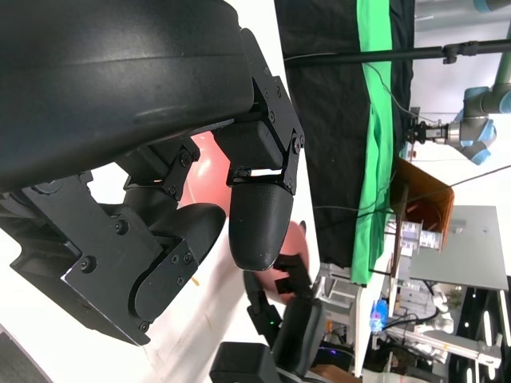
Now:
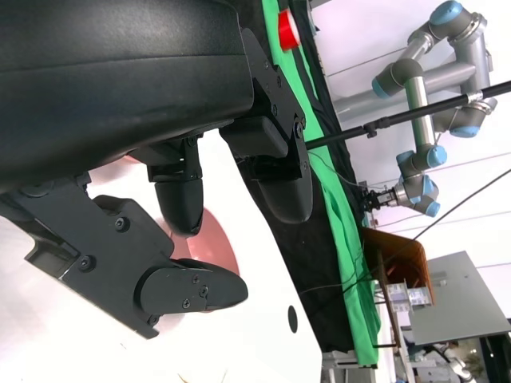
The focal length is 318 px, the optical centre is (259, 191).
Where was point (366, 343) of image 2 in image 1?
[364, 265]
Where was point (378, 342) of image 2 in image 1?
[375, 268]
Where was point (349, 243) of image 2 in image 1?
[379, 172]
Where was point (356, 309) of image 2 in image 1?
[364, 235]
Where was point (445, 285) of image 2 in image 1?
[460, 233]
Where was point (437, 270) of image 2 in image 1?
[459, 217]
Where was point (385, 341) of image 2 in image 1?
[381, 269]
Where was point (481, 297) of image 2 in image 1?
[491, 253]
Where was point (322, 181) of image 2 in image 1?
[372, 101]
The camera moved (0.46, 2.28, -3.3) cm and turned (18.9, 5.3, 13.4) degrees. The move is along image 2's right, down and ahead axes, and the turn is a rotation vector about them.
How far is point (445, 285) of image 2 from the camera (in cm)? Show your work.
Match in image 1: (460, 233)
Lens distortion: small
Corrected for the turn = (460, 233) rotated by (-18.9, -5.3, -13.4) degrees = (451, 294)
Shift in y = 294 - 285 = 9 px, too small to triangulate
Estimated depth ≈ 139.3 cm
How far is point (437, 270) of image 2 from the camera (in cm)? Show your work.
Match in image 1: (459, 217)
Lens distortion: small
Corrected for the turn = (459, 217) rotated by (-18.9, -5.3, -13.4) degrees = (443, 278)
Shift in y = 278 - 270 = 8 px, too small to triangulate
Estimated depth ≈ 148.2 cm
